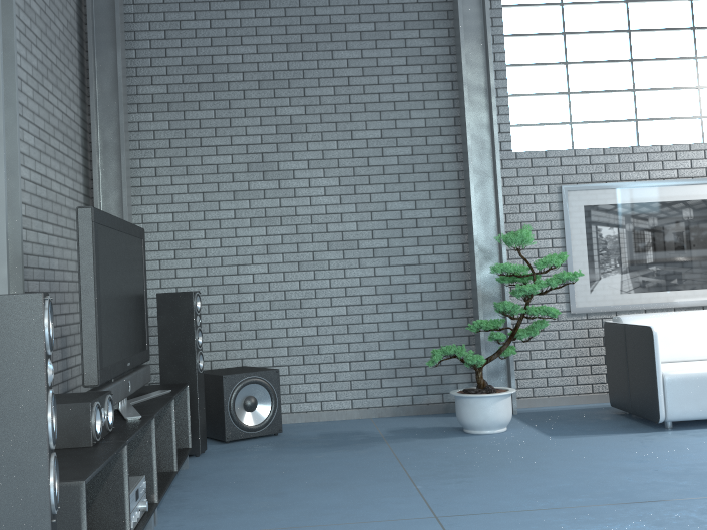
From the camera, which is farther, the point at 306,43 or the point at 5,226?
the point at 306,43

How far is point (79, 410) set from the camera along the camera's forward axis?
3199 millimetres

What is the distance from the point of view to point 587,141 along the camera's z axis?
7.29 m

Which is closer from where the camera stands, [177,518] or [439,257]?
[177,518]

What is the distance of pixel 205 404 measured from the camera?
20.7 ft

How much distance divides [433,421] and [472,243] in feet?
4.44

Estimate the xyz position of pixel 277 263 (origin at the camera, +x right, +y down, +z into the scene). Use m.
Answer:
(-0.59, -0.01, 6.88)

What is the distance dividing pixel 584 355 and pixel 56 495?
18.0 feet

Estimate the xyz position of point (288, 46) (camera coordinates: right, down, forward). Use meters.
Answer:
(-0.51, -1.72, 6.93)

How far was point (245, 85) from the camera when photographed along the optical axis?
6897mm

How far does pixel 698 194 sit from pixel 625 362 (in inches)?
71.3

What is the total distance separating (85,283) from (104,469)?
817mm

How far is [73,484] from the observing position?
8.54 ft

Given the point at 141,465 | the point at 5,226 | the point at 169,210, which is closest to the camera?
the point at 5,226

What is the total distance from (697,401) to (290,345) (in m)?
2.92

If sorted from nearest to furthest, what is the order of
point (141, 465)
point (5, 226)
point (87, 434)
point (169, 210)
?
point (87, 434) < point (5, 226) < point (141, 465) < point (169, 210)

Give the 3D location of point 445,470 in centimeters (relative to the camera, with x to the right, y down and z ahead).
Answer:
(50, 111, 486)

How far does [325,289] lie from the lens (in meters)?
6.90

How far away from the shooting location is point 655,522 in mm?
3654

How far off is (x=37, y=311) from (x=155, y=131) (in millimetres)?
4974

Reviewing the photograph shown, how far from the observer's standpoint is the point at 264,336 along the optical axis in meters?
6.85

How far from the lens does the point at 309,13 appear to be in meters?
6.95

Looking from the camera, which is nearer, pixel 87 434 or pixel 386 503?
pixel 87 434
